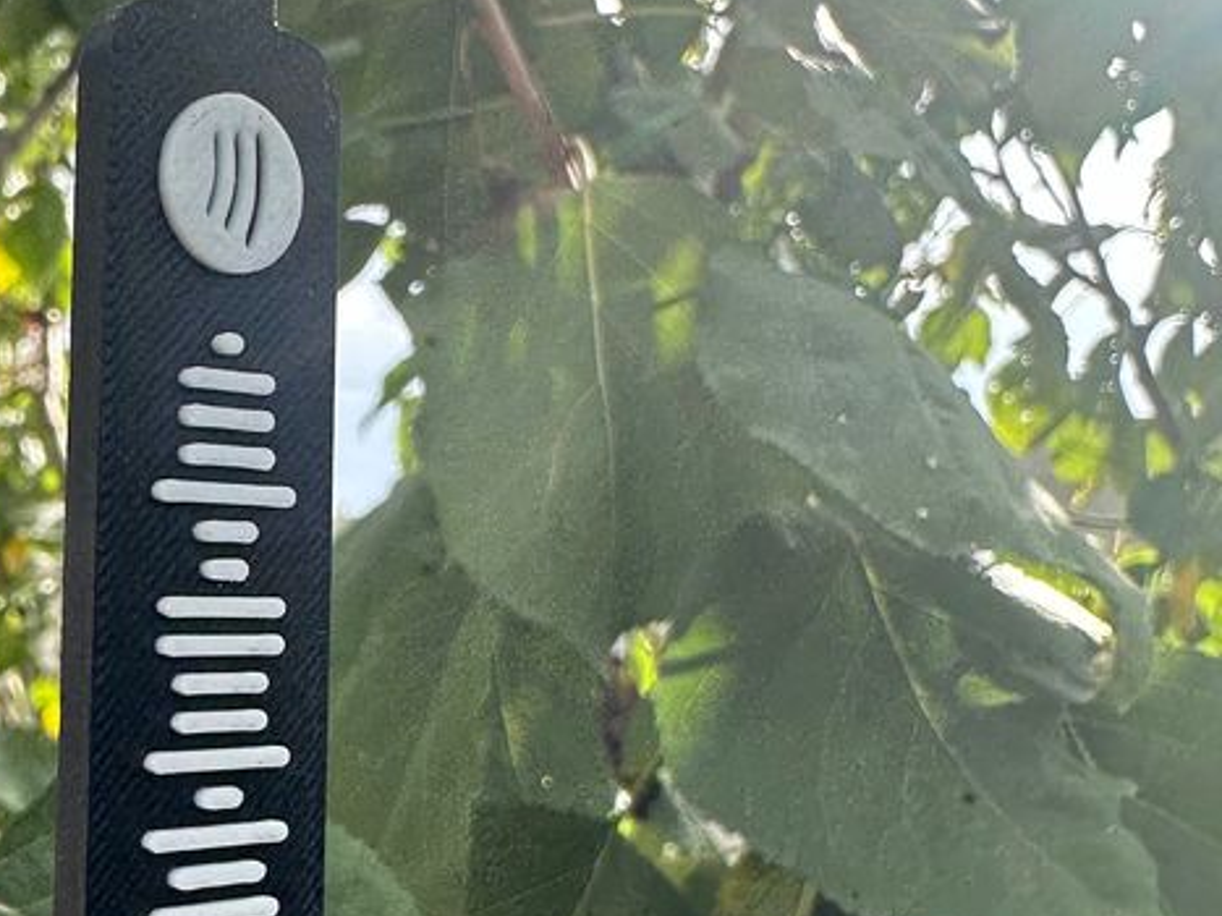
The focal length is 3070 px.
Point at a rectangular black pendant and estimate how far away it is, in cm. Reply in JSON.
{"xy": [194, 629], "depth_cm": 19.3}
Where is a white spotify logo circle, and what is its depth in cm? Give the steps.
Position in the image: (231, 184)
Edge pixels: (215, 98), (249, 276)
Apparent span = sqrt((249 - 215)^2 + (276 - 98)^2) = 181 px
Real span ≈ 1.2 cm
Depth = focal length * real span / apparent span = 3070 * 1.2 / 181 = 20.4 cm
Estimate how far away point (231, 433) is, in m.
0.194
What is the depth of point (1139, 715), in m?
0.287
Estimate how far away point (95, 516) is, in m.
0.188
